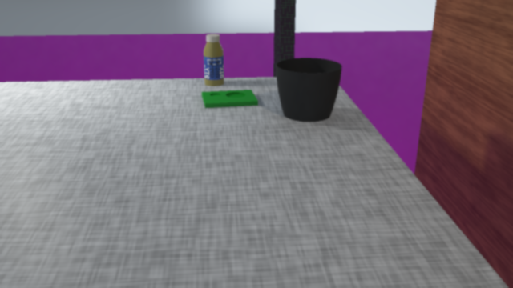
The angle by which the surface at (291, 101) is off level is 79°.
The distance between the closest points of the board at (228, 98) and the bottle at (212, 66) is 74 millimetres.
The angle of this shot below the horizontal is 22°.
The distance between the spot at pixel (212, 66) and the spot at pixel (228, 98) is 137 millimetres.
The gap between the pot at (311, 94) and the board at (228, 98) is 60 millimetres.
